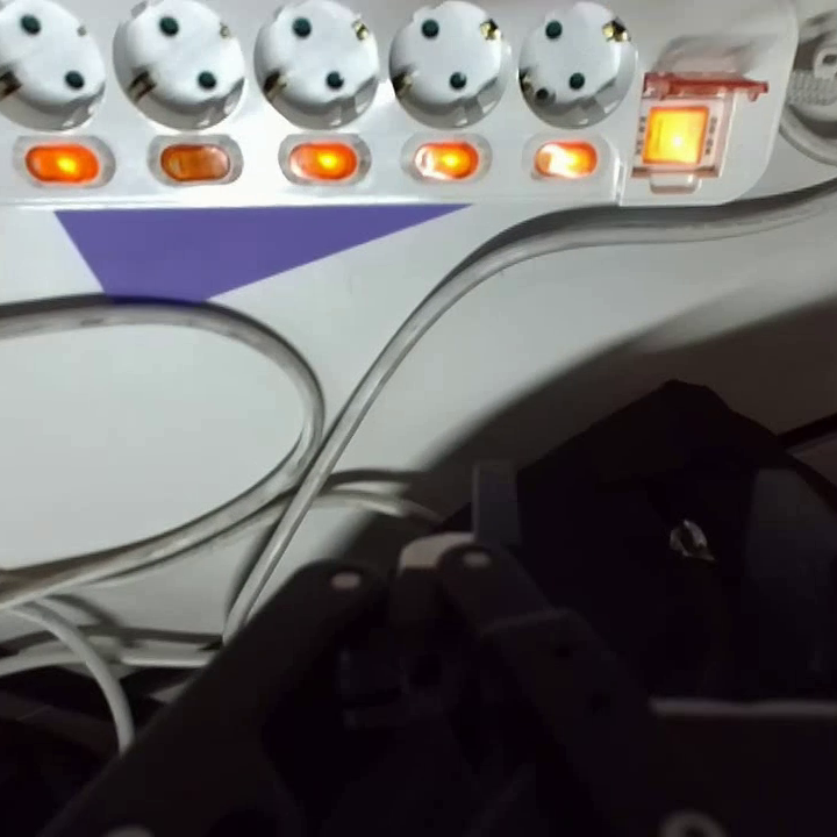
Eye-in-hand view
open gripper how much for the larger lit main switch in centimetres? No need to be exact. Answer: 2 cm
